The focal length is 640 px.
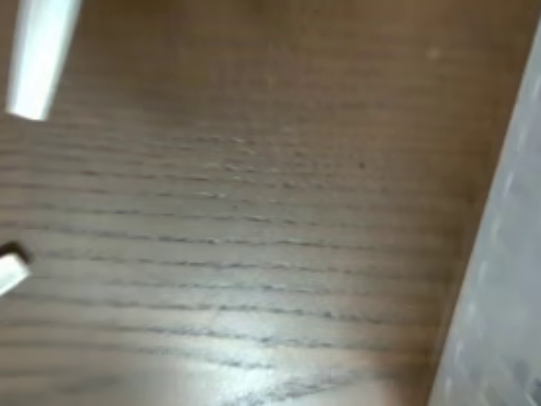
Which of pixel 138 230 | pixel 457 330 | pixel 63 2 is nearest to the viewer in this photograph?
pixel 63 2

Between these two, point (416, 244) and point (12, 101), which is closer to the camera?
point (12, 101)

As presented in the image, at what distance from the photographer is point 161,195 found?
0.18 metres

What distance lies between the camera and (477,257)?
201mm

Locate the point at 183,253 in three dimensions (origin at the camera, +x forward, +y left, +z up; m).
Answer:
(0.187, 0.026, -0.015)

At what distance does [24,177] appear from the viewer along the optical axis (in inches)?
6.82

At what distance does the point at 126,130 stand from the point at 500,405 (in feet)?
0.49

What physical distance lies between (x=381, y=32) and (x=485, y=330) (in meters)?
0.10

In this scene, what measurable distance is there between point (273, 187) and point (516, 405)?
10.5cm

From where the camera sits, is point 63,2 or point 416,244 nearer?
point 63,2

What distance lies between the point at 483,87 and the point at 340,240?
0.199 feet

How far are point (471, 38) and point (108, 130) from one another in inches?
4.08

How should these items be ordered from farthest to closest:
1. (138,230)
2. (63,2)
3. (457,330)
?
(457,330), (138,230), (63,2)

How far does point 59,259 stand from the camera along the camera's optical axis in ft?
0.60

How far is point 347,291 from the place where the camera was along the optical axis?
0.20 m

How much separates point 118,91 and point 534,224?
132 mm

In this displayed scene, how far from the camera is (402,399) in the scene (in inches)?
8.40

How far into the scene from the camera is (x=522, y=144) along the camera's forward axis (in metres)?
0.19

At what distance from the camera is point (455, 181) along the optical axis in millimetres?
193

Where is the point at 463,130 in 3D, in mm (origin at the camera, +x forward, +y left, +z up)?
(188, -57, 21)

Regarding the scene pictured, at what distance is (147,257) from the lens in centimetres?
18.5

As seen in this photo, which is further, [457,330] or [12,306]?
[457,330]

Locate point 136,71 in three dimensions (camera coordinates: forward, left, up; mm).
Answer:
(170, 35, 34)
